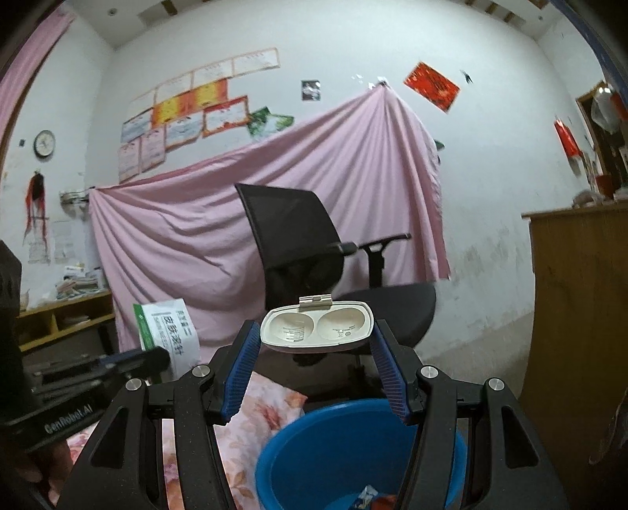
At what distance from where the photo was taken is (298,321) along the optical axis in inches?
4.84

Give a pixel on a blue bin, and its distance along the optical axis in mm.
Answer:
(353,443), 328 mm

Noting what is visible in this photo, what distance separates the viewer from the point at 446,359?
1.060 metres

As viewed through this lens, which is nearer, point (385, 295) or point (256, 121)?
point (385, 295)

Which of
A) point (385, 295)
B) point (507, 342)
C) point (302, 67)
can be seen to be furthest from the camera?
point (302, 67)

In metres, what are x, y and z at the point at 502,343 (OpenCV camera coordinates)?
(1.081, 0.465, 0.984)

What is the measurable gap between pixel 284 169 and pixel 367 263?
0.586 metres

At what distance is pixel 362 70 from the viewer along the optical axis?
107.3 centimetres

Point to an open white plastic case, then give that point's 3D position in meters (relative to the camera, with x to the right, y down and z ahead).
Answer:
(317,325), at (0.003, 0.032, 0.118)

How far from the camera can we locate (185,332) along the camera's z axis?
166mm

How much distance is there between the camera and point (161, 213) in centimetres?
104.6

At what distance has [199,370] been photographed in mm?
76

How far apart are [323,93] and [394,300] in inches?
43.81

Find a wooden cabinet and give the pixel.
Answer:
(577, 314)

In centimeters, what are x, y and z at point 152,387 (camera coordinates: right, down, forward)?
(-6.0, 4.7, 6.7)

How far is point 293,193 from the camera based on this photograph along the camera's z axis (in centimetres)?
94.6

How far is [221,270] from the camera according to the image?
1060mm

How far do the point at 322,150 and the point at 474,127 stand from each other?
1.018 meters

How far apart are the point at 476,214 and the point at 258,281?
1216 mm

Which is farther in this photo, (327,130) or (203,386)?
(327,130)
